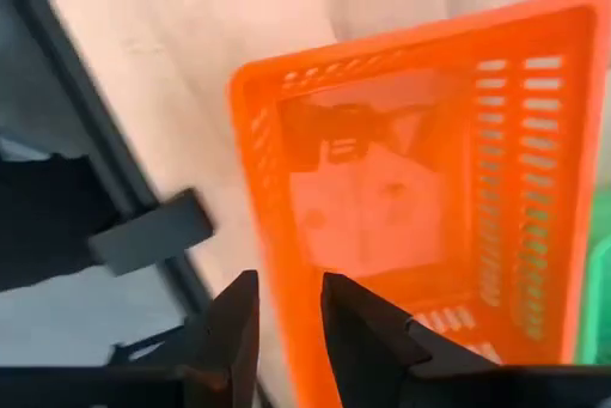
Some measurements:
Compared with the jaws, the green basket at (610, 346) is off to the right.
In the plane normal to the approach direction, the tool must move to align with the orange basket at (419, 129) by 6.1 cm right and 3.2 cm up.
The gripper's remaining advance to be level with the orange basket at (419, 129) is 7.9 cm.
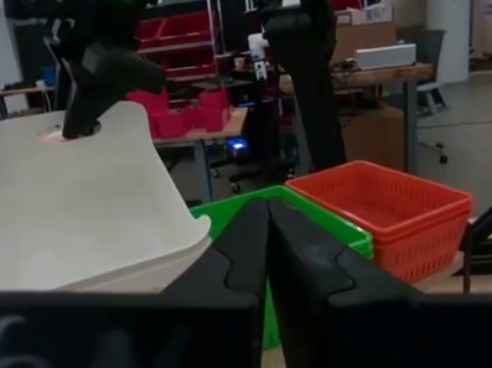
Compared with the jaws, the orange basket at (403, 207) is off to the right.
The gripper's remaining advance to be level with the orange basket is 28.3 cm.
